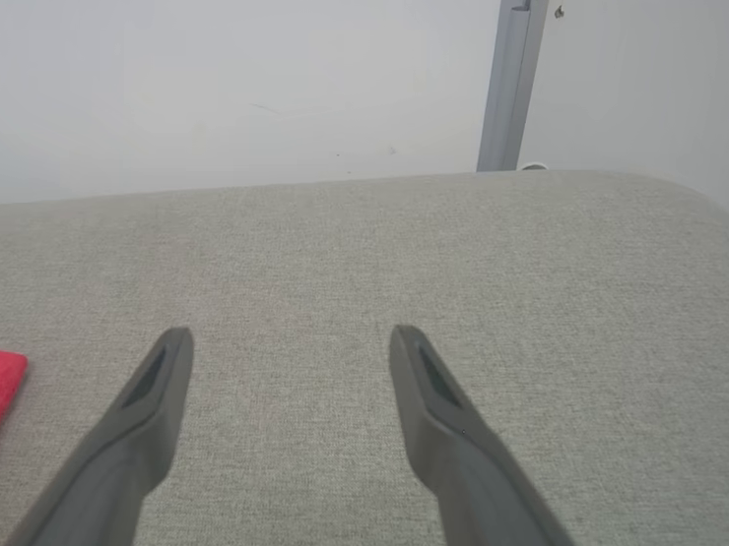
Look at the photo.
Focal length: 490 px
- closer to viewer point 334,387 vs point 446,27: point 334,387
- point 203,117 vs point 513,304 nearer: point 513,304
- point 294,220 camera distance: 37.0 centimeters
